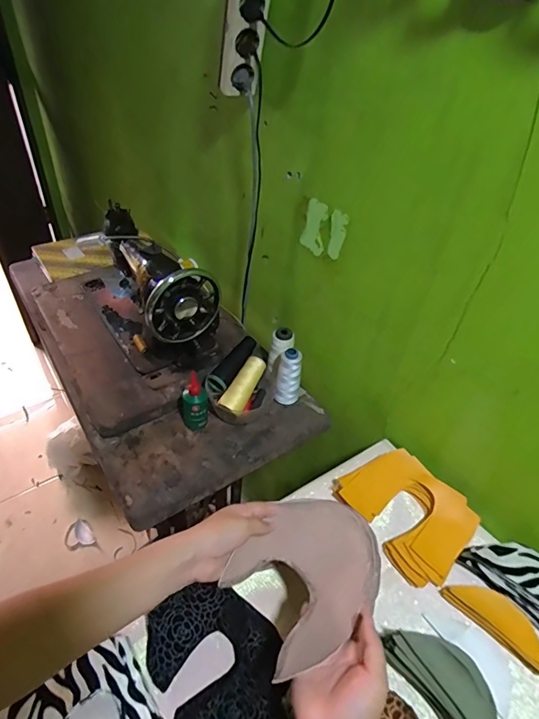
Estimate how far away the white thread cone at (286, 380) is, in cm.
75.8
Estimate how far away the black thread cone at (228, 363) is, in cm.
76.6
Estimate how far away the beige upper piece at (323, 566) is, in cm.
46.7
